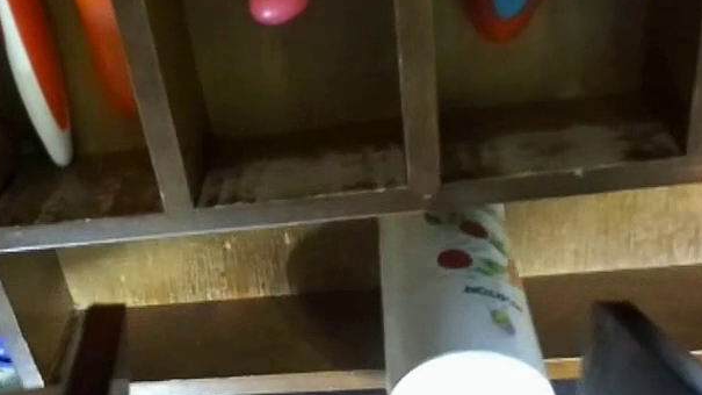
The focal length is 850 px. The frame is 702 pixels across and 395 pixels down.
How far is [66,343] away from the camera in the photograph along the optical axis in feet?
0.999

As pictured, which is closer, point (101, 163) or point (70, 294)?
point (101, 163)

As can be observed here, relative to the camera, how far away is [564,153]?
24.5cm

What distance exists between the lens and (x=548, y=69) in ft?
0.869

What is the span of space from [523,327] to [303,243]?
9.6 centimetres

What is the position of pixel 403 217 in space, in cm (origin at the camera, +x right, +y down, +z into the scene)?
(1.5, 0.6, 26.9)

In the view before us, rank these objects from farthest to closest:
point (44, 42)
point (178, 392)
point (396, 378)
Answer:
point (178, 392) → point (44, 42) → point (396, 378)

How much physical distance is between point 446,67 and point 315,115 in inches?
1.67

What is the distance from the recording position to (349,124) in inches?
10.86

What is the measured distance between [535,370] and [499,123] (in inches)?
3.13

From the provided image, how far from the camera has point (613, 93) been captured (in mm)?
269

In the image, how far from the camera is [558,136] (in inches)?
9.95

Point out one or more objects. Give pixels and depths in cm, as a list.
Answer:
- dark wooden divided tray (265,216): 24.6 cm
- white bottle (468,325): 21.9 cm

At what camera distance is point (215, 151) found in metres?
0.273

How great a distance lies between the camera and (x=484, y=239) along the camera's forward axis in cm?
25.4

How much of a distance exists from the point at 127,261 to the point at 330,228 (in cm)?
7.7

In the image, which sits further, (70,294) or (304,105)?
(70,294)

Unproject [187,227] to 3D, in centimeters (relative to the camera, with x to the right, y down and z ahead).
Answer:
(-4.9, 0.9, 24.9)
